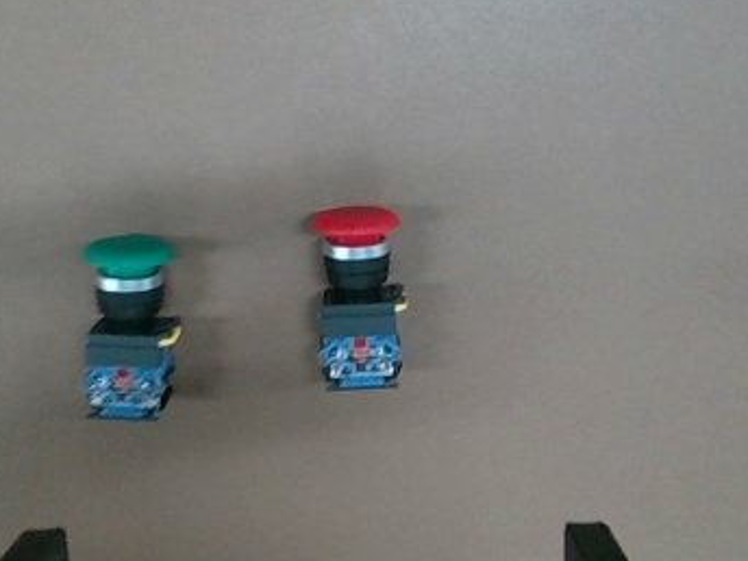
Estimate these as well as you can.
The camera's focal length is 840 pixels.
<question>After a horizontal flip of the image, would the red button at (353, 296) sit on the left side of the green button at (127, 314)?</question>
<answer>yes</answer>
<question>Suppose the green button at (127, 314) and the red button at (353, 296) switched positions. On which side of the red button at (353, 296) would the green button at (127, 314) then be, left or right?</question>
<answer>right</answer>
